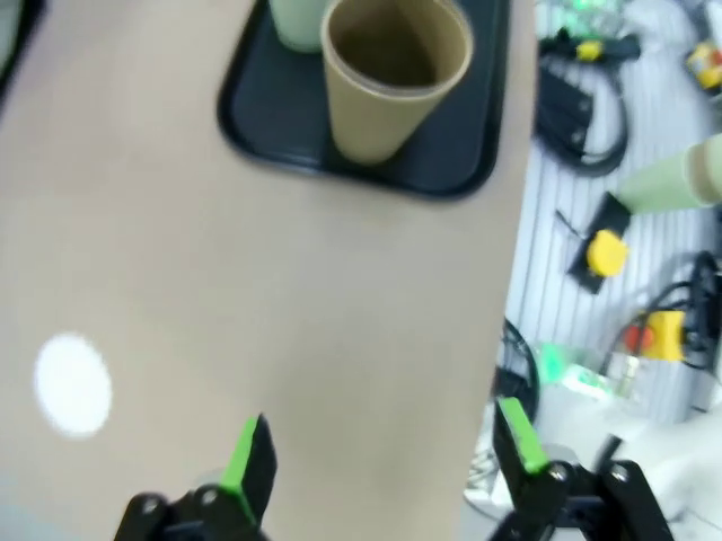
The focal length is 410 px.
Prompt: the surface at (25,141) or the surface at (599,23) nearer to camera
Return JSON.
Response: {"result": "surface at (25,141)"}

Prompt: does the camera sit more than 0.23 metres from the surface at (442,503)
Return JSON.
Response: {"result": true}

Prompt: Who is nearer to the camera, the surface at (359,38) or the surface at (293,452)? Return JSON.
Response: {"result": "surface at (359,38)"}

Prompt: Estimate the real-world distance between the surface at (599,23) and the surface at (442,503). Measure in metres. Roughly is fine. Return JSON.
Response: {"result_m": 0.79}

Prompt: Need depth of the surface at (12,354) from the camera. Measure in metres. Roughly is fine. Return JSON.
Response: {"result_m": 0.32}

